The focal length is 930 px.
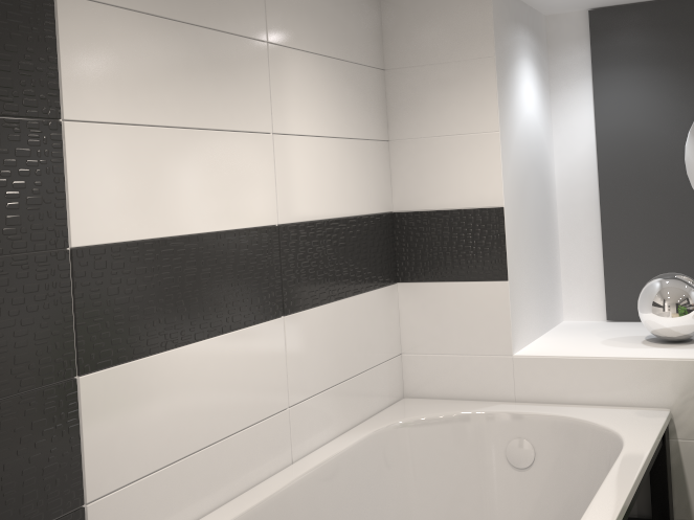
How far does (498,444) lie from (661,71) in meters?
1.77

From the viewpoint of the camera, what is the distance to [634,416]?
3157 millimetres

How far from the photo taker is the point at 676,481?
10.7 feet

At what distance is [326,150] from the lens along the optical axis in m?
3.14

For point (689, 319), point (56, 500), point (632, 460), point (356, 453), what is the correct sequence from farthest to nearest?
point (689, 319)
point (356, 453)
point (632, 460)
point (56, 500)

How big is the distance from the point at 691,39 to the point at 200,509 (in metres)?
2.80

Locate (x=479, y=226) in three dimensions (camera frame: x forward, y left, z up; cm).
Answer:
(349, -50, 13)

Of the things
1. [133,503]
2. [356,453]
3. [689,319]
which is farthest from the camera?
[689,319]

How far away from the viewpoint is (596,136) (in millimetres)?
4070

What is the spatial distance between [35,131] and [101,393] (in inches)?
23.8

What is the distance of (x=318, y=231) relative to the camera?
3077 mm

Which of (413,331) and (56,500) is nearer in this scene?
(56,500)

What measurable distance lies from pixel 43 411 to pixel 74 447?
0.13 metres

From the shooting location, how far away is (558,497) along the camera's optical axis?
325cm

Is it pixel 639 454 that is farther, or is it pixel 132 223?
pixel 639 454

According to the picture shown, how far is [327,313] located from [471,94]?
1020mm

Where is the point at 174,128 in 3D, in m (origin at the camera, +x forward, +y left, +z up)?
(2.38, 0.44, 0.34)

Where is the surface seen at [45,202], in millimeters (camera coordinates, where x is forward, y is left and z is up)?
(1974, 636, 123)

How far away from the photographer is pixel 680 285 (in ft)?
11.3

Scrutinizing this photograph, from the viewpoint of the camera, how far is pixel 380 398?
3492mm

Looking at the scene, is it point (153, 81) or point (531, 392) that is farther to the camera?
point (531, 392)

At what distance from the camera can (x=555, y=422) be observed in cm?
327

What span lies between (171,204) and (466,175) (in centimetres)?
146
